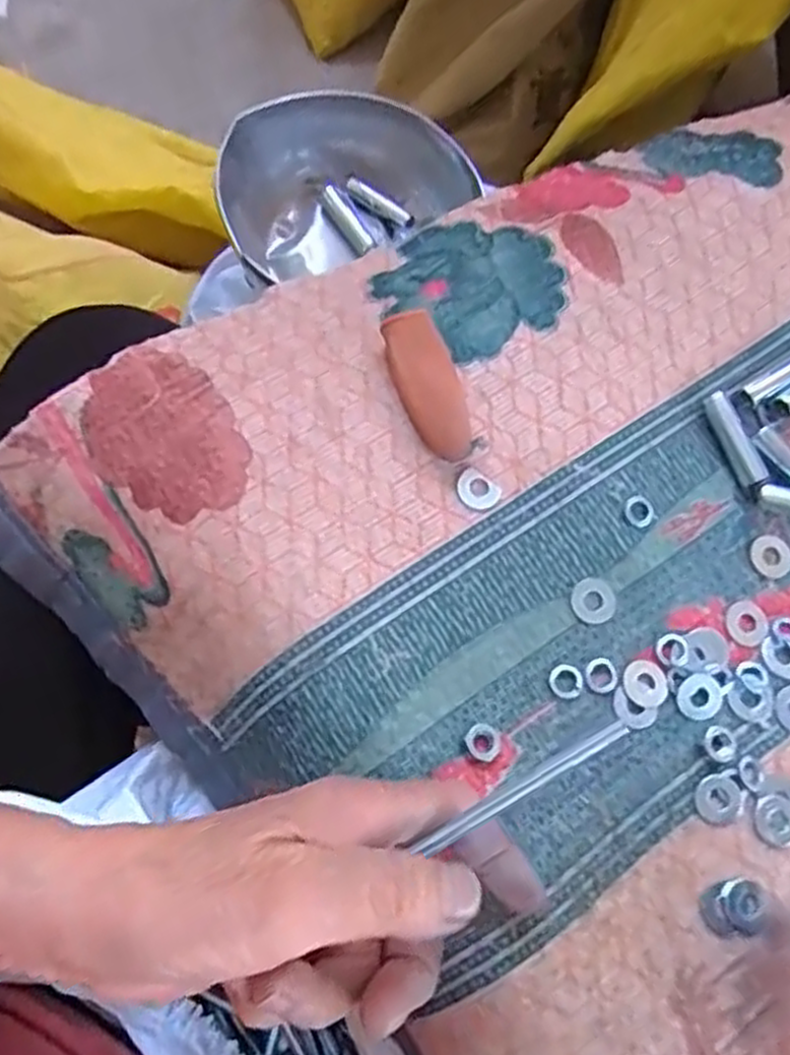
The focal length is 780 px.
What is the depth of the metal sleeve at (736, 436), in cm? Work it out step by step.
Edge pixels: (712, 394), (758, 486)
True size ≈ 4.5 cm
Size in the image = sqrt((758 - 712)^2 + (486 - 394)^2) = 103 px
Distance from the camera = focal length * true size / size in the image = 780 * 4.5 / 103 = 34.1 cm
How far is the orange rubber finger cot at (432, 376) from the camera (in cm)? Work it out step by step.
Edge pixels: (398, 313), (460, 461)
True size ≈ 6.7 cm
Size in the image = sqrt((460 - 398)^2 + (461 - 313)^2) = 160 px
Distance from the camera = focal length * true size / size in the image = 780 * 6.7 / 160 = 32.7 cm
